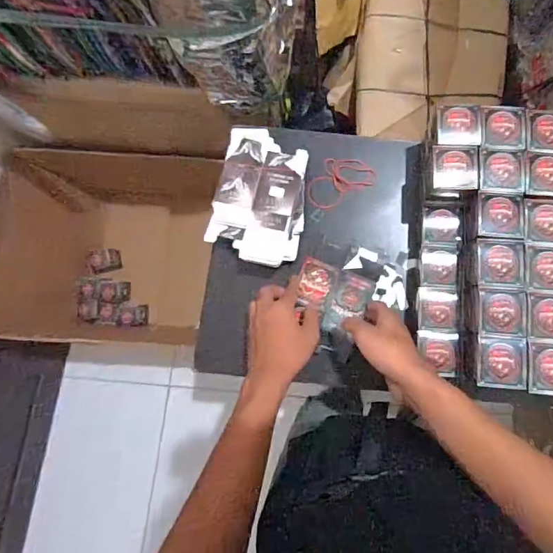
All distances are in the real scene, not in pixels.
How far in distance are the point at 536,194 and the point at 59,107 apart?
0.854 meters

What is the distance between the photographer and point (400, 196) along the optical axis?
0.657 meters

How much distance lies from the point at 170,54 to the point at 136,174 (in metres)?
0.835

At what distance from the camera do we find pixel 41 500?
1.566m

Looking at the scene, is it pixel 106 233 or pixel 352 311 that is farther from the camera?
pixel 106 233

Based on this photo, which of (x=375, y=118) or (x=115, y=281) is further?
(x=115, y=281)

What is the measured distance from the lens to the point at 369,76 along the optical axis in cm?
104.9

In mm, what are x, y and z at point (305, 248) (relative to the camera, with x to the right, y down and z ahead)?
(50, -47, 661)

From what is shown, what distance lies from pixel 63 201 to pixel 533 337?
4.198ft

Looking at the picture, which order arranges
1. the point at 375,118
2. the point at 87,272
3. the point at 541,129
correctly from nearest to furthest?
the point at 541,129, the point at 375,118, the point at 87,272

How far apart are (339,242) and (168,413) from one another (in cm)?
106.1

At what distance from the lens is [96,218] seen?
56.39 inches

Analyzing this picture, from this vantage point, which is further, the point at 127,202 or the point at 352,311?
the point at 127,202

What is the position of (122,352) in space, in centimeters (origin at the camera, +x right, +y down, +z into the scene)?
(-45.3, 21.5, 149.9)

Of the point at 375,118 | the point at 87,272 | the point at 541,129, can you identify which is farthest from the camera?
the point at 87,272

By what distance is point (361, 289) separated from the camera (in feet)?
2.090

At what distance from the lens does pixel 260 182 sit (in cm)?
63.4

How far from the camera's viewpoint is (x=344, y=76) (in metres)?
1.169

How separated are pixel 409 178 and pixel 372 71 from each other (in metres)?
0.557

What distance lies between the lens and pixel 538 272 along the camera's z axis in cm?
48.4

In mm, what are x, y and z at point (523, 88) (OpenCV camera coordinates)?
(662, -505, 986)

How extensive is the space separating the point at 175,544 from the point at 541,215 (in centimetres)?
51.3

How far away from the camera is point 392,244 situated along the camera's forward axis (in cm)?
65.6
